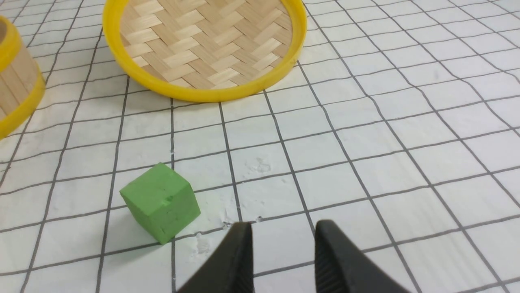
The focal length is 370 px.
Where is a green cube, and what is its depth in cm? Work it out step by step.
Pixel: (157, 195)
Opposite edges: (141, 175), (184, 228)
Apparent span = √((184 - 141)² + (228 - 175)²) = 68 px
Actual span ≈ 4.5 cm
Distance from the camera = focal length · actual span / apparent span = 370 · 4.5 / 68 = 24.5 cm
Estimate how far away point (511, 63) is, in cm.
37.4
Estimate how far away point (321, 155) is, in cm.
29.7
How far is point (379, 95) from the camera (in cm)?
35.0
